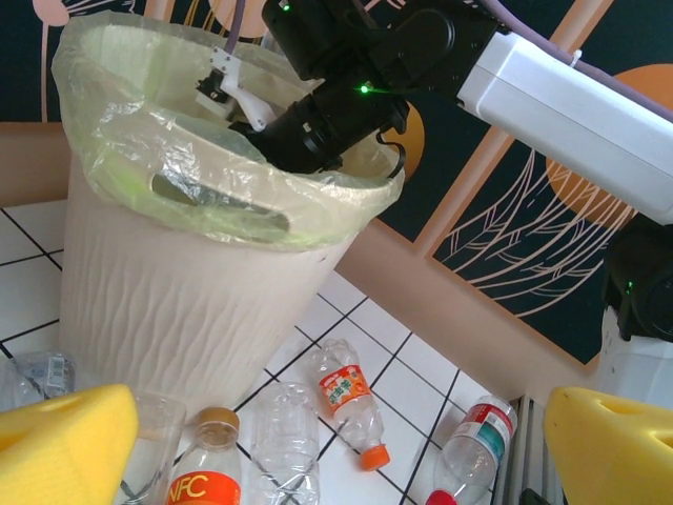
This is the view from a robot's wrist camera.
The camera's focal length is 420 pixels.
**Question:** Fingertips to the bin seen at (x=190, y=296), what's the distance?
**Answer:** 23.2 cm, roughly.

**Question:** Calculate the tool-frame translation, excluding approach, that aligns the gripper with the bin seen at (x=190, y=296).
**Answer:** Shift 10.7 cm left and 8.8 cm down.

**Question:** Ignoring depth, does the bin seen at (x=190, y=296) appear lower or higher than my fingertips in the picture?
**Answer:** The bin seen at (x=190, y=296) is higher in the picture.

